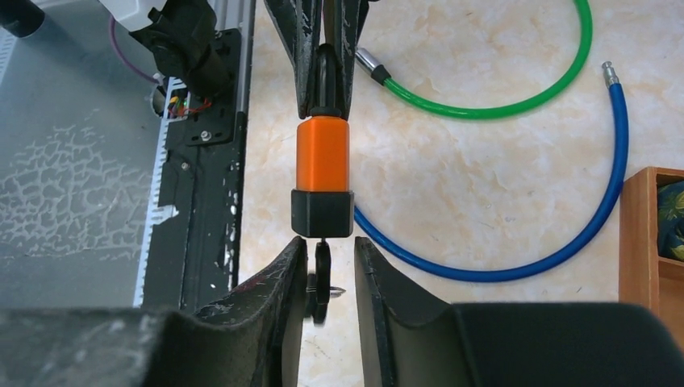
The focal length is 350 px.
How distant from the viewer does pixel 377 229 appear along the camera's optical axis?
1.305ft

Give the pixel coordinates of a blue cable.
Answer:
(500,272)

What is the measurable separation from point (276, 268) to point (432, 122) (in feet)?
1.200

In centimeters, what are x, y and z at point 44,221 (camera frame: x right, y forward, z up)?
(-42.3, 49.0, -3.6)

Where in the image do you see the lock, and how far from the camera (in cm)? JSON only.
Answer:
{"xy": [323, 153], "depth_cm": 11.8}

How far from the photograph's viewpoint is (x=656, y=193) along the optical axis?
30.6cm

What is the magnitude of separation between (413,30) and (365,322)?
0.472 meters

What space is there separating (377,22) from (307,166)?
1.481ft

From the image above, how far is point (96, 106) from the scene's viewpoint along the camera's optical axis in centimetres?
54.7

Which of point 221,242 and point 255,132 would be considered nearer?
point 221,242

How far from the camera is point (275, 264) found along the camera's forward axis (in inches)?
4.19

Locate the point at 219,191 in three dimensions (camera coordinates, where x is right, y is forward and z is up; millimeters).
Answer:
(-160, 454, 6)

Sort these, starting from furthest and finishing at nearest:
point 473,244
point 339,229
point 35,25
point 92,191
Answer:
1. point 35,25
2. point 92,191
3. point 473,244
4. point 339,229

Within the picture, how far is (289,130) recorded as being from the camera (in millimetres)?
467

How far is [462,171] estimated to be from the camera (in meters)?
0.400

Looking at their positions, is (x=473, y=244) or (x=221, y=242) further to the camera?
(x=221, y=242)

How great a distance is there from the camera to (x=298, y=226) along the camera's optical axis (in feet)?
0.404

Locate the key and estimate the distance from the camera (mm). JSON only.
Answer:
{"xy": [323, 270], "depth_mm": 133}

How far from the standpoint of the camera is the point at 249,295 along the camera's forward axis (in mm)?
85

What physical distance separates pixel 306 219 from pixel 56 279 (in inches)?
19.92

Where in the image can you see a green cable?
(500, 110)
